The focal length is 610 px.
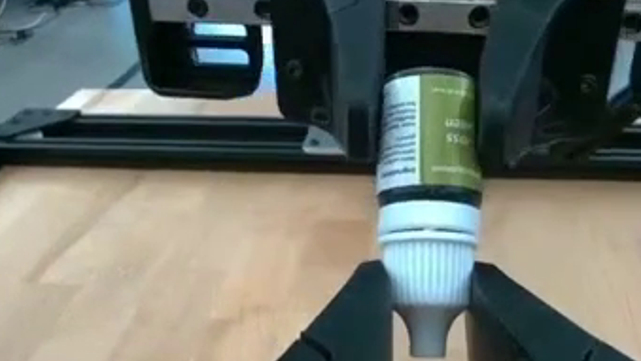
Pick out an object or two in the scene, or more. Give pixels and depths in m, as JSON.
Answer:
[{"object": "small bottle", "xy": [428, 191], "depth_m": 0.099}]

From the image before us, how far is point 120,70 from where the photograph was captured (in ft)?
10.431

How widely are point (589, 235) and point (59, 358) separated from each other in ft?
1.172

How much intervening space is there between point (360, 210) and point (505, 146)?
0.380 m

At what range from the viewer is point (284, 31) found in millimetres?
162

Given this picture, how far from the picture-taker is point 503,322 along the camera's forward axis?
0.080 m

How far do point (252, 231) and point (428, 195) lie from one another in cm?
37.3

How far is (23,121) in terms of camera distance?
599 mm

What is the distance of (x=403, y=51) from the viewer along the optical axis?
0.174 metres

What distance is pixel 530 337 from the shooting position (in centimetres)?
7.5

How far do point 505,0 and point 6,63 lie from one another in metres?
3.735

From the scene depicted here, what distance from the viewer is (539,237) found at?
0.432 metres

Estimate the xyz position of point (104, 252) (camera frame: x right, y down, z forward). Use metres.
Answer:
(-0.154, 0.052, 0.454)

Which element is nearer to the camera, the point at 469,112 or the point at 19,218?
the point at 469,112

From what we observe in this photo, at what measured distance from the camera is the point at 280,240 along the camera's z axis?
1.485 ft

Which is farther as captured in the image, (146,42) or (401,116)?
(146,42)

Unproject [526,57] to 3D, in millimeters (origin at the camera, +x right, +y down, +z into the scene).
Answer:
(38, -22, 109)
